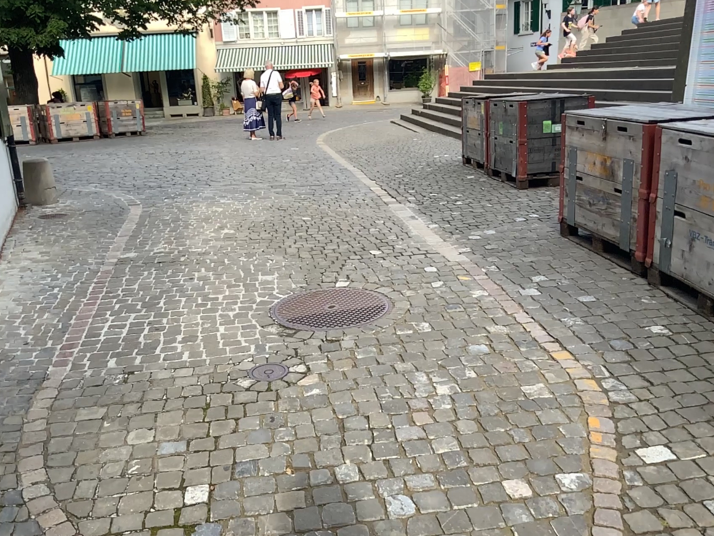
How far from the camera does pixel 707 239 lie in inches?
136

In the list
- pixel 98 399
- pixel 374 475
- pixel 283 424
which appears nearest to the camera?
pixel 374 475

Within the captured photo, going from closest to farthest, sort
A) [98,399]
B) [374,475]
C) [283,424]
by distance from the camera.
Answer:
1. [374,475]
2. [283,424]
3. [98,399]

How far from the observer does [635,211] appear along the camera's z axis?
419 centimetres

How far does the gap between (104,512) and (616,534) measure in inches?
63.8

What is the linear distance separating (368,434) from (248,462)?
0.47 m

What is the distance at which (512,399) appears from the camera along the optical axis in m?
2.80

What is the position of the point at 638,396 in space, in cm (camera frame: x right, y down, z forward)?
(116, 53, 278)

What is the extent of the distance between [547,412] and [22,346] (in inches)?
104

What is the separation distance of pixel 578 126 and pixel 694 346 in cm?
207

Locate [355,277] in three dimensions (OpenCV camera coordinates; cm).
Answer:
(-1, 6, 441)

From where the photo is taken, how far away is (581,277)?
424cm

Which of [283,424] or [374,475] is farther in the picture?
[283,424]

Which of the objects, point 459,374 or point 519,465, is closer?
point 519,465

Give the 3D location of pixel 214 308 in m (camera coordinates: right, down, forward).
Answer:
(-0.84, 0.24, 3.94)

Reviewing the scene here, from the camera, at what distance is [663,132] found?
12.5ft

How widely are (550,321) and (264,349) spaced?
59.6 inches

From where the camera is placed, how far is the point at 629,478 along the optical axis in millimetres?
2280

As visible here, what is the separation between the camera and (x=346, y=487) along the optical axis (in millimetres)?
2286

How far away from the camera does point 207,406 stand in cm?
284

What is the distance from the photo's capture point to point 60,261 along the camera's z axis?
489cm

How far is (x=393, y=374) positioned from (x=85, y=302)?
2.12 meters

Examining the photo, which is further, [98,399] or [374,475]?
[98,399]
